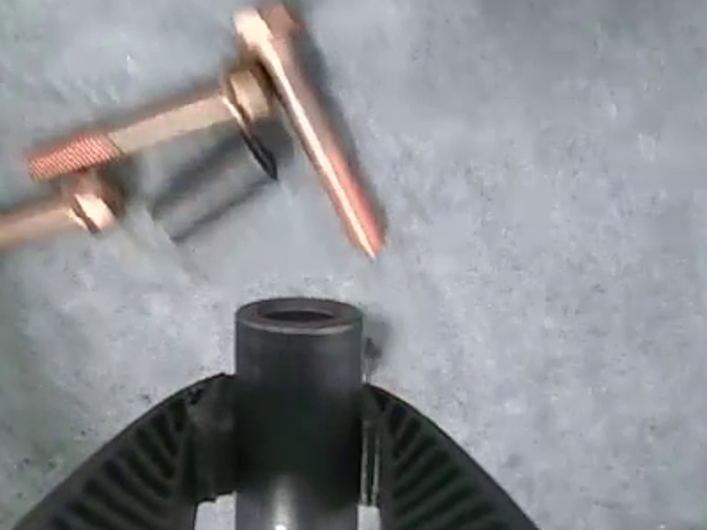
Q1. Is the surface at (545, 331) at a shallower depth than the surface at (471, 486)?
1: No 2: Yes
A1. 1: No

Q2. How far away does the surface at (253, 235) sit from the point where this was shot?
1: 0.235 metres 2: 0.116 metres
A2. 1: 0.235 metres

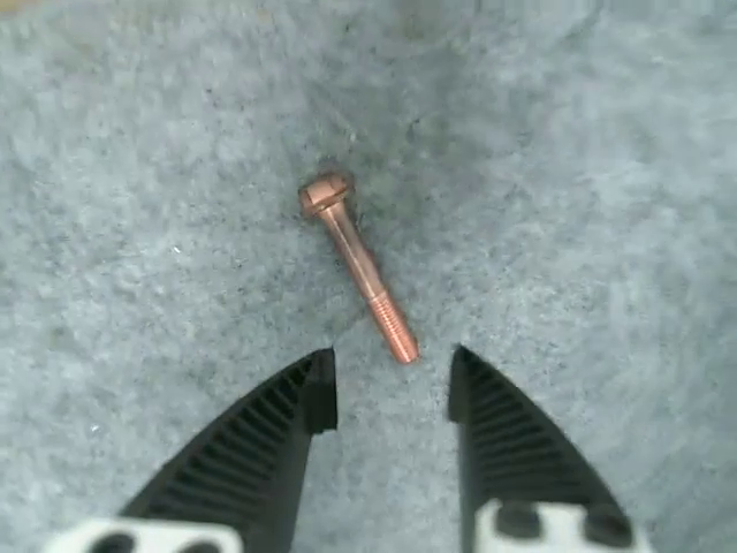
Q3. Is the surface at (594, 143) at a shallower depth than the surface at (16, 67)?
1: Yes 2: No
A3. 2: No

Q4. How far away does the surface at (99, 123) sit from the point where this was shot?
1: 0.176 metres 2: 0.728 metres 3: 0.358 metres
A4. 1: 0.176 metres

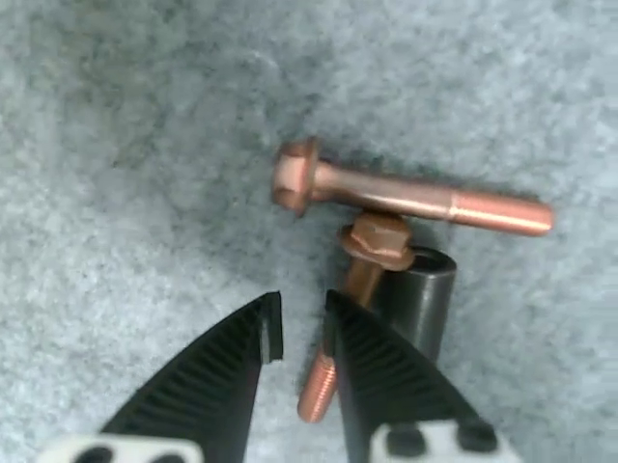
Q5. Is the surface at (449, 394) at a shallower depth than the surface at (530, 122)?
1: No 2: Yes
A5. 2: Yes

Q6. How far away does the surface at (249, 308) sit from the point where this was shot?
1: 0.069 metres 2: 0.114 metres
A6. 2: 0.114 metres

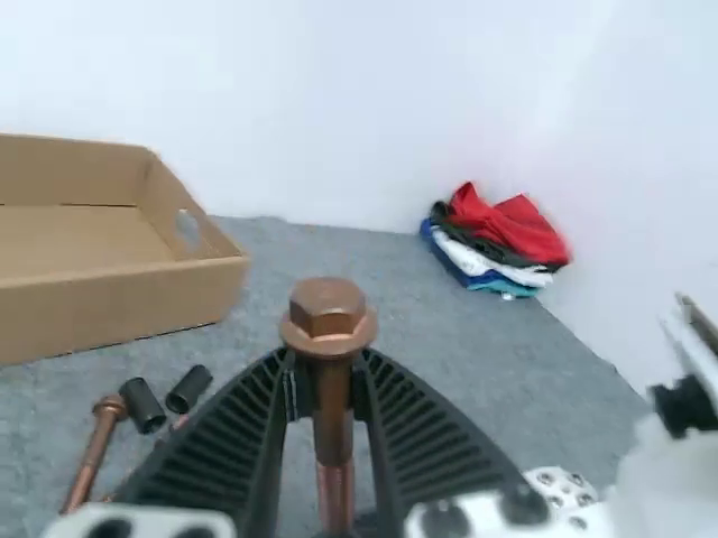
Q7. Is the surface at (208, 241) at a shallower depth than the surface at (342, 350)?
1: No 2: Yes
A7. 1: No

Q8. How far away does the surface at (270, 469) sit from the point where this was shot?
1: 0.188 metres 2: 0.129 metres 3: 0.089 metres
A8. 3: 0.089 metres

